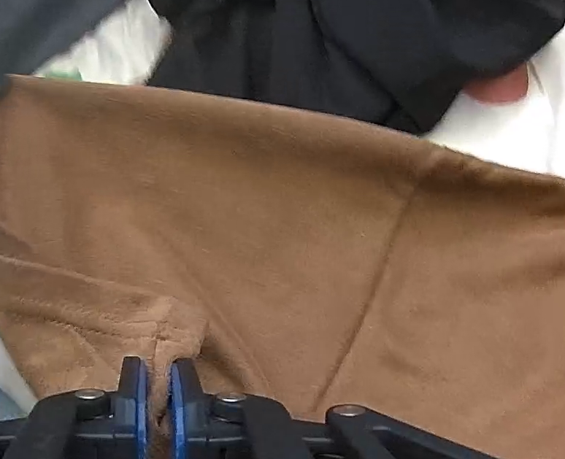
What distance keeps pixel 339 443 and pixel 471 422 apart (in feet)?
0.512

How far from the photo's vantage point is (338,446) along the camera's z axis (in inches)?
3.37

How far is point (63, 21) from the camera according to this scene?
374 millimetres

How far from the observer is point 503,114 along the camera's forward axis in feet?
0.967

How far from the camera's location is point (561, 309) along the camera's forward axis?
0.784ft

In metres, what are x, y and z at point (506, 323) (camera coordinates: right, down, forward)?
(0.106, 0.042, 0.237)

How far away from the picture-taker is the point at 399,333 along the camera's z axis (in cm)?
23.6

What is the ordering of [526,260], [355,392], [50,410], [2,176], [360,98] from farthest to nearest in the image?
[360,98], [526,260], [355,392], [2,176], [50,410]

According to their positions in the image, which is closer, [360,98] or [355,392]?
[355,392]

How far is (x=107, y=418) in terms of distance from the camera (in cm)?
9.2

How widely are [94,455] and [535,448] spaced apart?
19.8 centimetres

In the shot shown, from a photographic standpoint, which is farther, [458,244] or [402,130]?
[402,130]

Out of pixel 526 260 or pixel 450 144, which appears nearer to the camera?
pixel 526 260

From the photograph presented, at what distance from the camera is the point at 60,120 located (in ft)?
0.674

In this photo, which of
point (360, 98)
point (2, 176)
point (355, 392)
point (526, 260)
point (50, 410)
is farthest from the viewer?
point (360, 98)

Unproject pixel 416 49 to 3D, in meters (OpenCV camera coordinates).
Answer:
(0.073, -0.093, 0.270)

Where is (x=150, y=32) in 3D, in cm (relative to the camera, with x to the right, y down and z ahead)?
(-9.2, -14.6, 37.3)

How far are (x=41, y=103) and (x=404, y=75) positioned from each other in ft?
0.588

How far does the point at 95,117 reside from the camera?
208 mm

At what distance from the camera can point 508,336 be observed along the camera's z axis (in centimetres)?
23.4

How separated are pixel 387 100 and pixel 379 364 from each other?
0.442 feet

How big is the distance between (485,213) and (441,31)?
96 millimetres

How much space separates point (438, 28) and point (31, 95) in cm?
20.4
